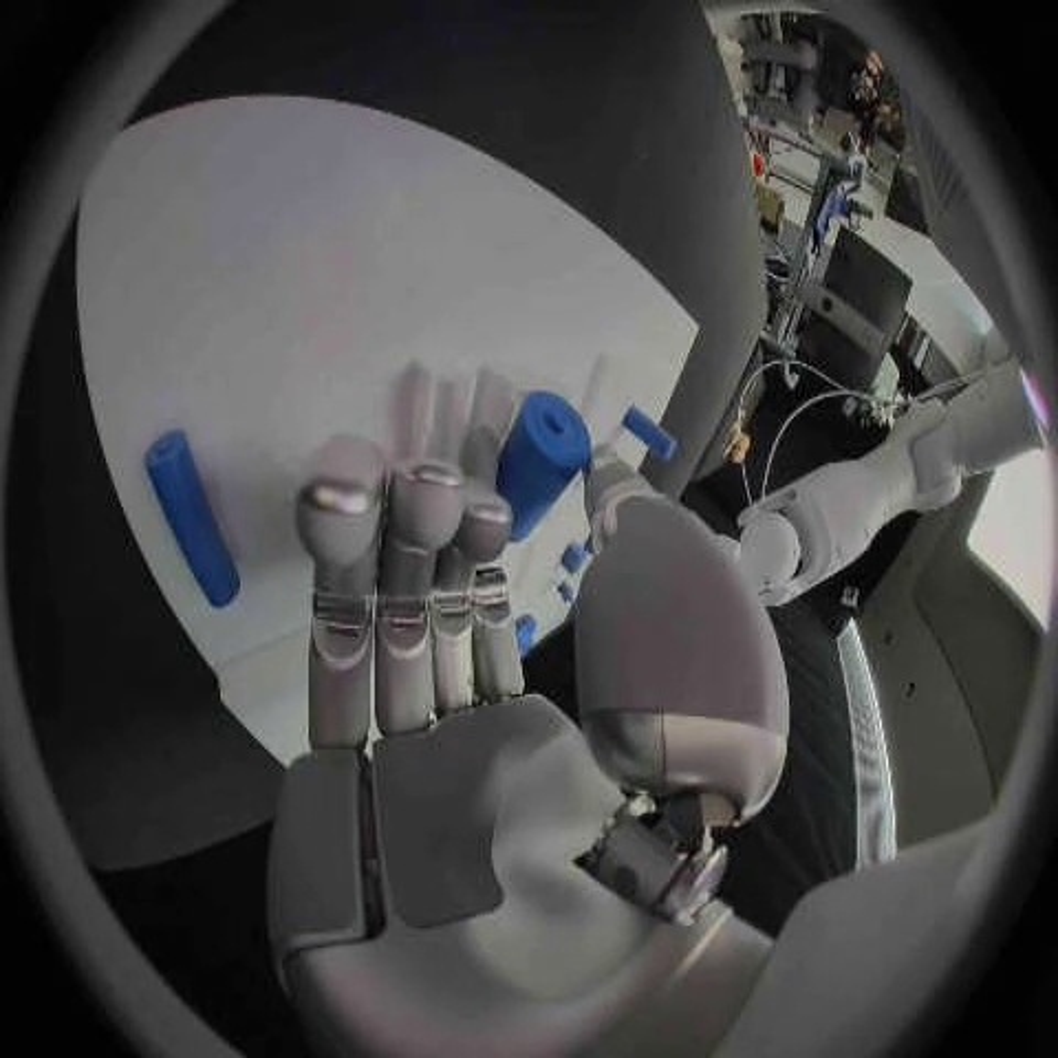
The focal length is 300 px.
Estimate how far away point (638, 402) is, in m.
0.233
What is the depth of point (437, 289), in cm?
8.9
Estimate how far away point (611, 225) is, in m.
0.117
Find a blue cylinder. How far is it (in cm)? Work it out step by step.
Location: (549, 441)
Edge pixels: (507, 444), (563, 490)
Apparent size = sqrt((563 - 507)**2 + (490 - 444)**2) = 72 px
Physical size ~ 2.9 cm
Distance = focal length * physical size / apparent size = 300 * 2.9 / 72 = 12.1 cm
